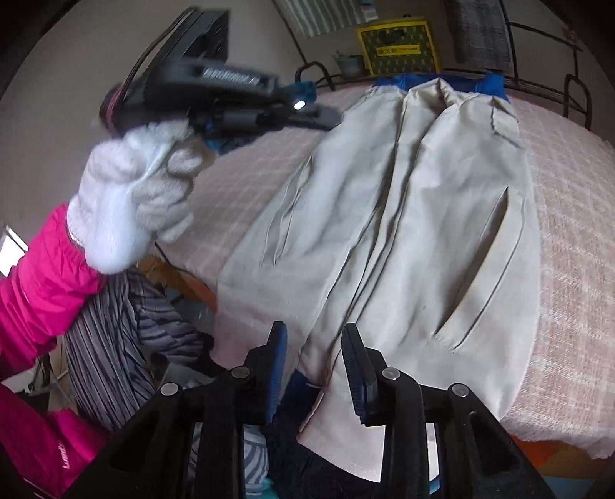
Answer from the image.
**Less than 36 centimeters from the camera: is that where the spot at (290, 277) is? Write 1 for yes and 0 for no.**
1

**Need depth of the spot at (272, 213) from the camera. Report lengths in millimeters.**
It's roughly 250 millimeters from the lens.

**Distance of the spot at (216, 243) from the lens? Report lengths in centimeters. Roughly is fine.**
Approximately 32 centimeters.

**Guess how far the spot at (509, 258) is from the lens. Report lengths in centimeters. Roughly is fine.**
Close to 13 centimeters.

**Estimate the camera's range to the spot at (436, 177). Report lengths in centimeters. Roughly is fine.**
The camera is 20 centimeters from the spot at (436, 177).

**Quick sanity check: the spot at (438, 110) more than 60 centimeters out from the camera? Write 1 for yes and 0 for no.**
0

